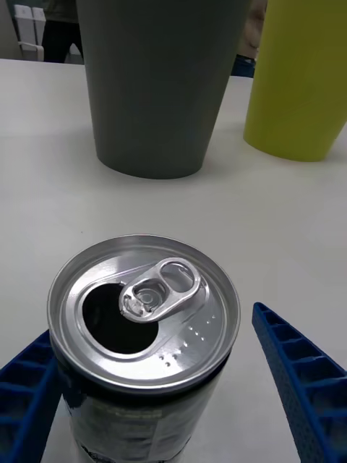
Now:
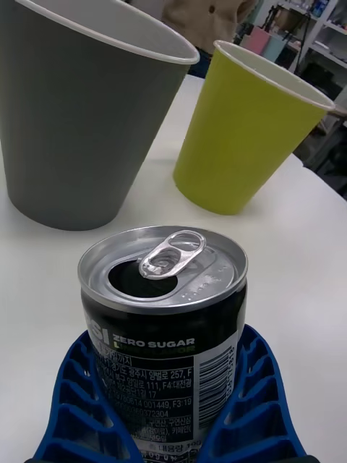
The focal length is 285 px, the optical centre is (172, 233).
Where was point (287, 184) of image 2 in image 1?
out of view
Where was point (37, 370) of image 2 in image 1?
hidden
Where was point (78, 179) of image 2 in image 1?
[167, 110]
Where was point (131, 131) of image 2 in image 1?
[215, 39]
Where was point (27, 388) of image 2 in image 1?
hidden
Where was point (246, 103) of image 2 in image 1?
[319, 16]
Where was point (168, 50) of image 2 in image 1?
out of view
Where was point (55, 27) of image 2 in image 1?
out of view
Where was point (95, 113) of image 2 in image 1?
[182, 18]
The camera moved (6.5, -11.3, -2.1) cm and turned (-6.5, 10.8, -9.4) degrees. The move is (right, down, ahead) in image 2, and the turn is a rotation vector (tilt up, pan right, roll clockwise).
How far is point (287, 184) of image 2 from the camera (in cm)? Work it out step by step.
Same point in image 1: out of view, so can't triangulate
Depth ≈ 74.8 cm
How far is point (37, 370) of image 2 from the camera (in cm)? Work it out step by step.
Same point in image 1: hidden, so can't triangulate
Depth ≈ 24.7 cm
